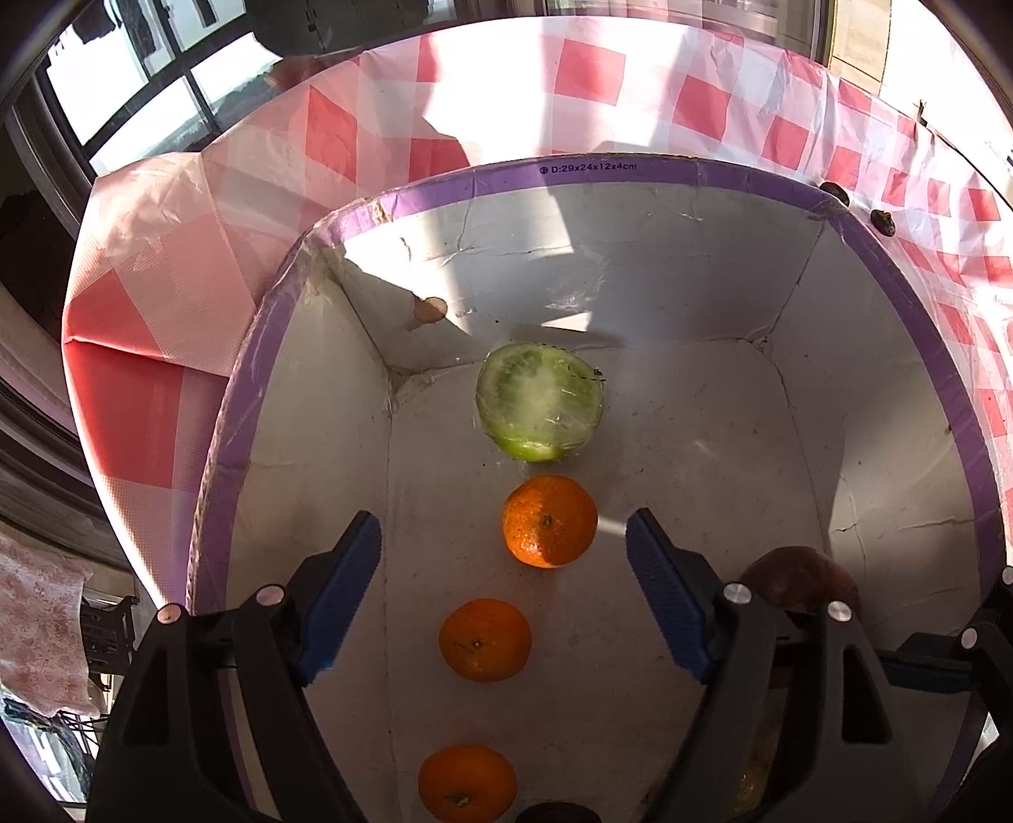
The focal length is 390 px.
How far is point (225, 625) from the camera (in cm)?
6.2
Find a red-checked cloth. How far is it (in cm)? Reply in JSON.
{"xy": [570, 83], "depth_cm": 23.2}
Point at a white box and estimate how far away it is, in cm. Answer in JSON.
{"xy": [633, 252], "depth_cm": 16.8}
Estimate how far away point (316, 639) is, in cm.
6.6
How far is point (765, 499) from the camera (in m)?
0.17
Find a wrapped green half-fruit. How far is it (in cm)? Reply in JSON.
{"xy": [539, 400], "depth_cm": 17.8}
